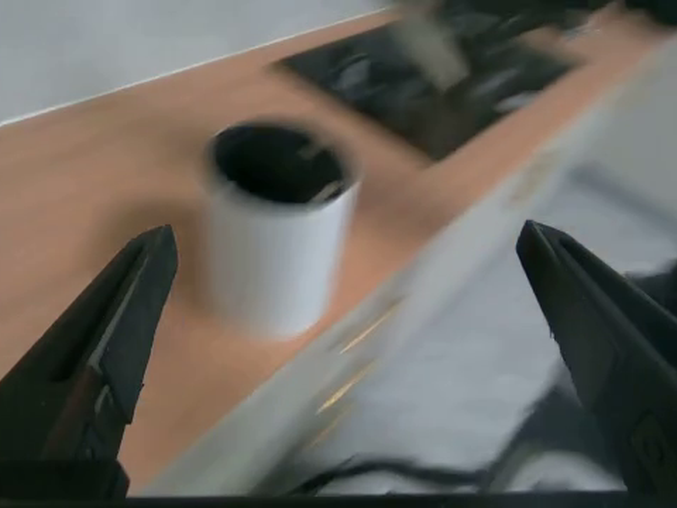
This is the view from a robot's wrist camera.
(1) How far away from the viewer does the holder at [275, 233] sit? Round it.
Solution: 40 centimeters.
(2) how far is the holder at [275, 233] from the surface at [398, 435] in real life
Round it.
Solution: 108 centimeters.
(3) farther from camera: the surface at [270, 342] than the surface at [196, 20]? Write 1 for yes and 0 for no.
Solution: 0
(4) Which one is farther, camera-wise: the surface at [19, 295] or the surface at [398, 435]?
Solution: The surface at [398, 435].
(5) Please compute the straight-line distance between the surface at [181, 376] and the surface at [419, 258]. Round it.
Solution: 40 centimeters.
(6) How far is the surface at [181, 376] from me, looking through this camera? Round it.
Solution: 48 centimeters.
